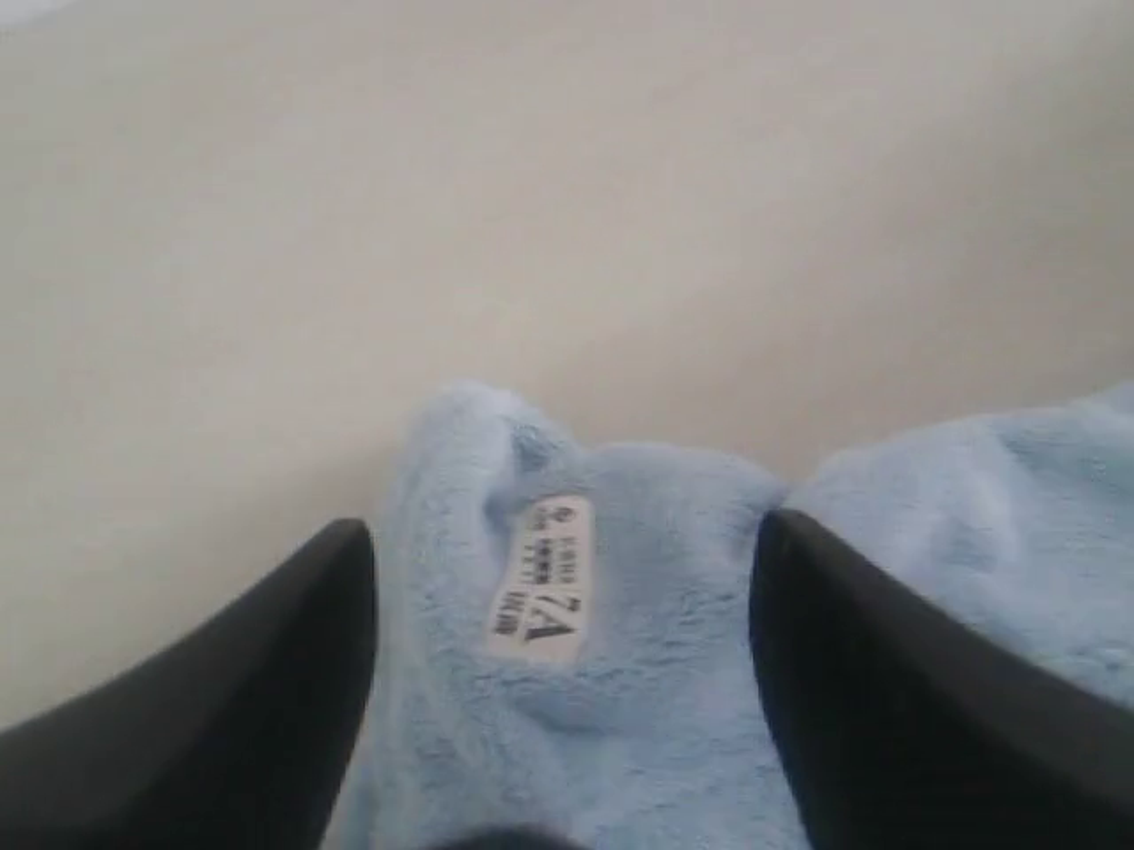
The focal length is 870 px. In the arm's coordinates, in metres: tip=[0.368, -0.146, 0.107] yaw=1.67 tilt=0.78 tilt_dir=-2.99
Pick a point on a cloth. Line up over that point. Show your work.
Cloth: at (656, 710)
Going straight down, the gripper lands at: (587, 669)
Offset right in the image ≈ 0.013 m
Offset up in the image ≈ -0.006 m
Image right, in the arm's axes = (cos(yaw), sin(yaw)) = (cos(1.67), sin(1.67)) = (-0.099, 0.995)
Image up, in the arm's axes = (-sin(yaw), cos(yaw)) = (-0.995, -0.099)
Move = offset right * image right + offset up * image up = 0.013 * (-0.099, 0.995) + (-0.006) * (-0.995, -0.099) = (0.005, 0.014) m
Goal = tip + move = (0.368, -0.146) + (0.005, 0.014) = (0.373, -0.132) m
Distance to move = sqrt(0.005^2 + 0.014^2) = 0.015 m
Lined up before moving (within 0.02 m)? 0.015 < 0.02, so yes
